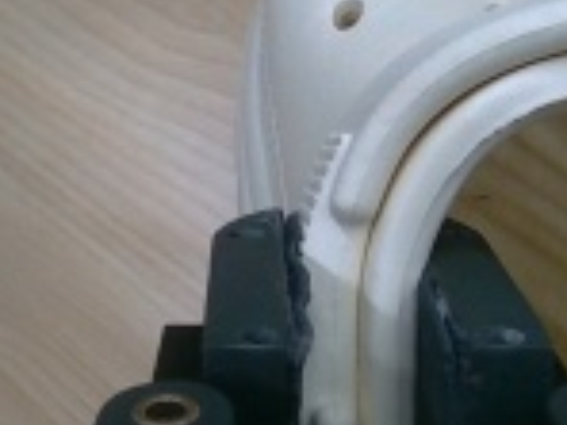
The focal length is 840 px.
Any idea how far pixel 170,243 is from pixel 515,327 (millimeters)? 169 mm
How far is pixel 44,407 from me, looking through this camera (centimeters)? 21.9 cm
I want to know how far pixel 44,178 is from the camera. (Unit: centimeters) 25.5 cm
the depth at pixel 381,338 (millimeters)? 87 mm
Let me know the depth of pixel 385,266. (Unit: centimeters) 8.8 cm
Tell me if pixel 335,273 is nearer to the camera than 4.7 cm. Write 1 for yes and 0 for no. 0
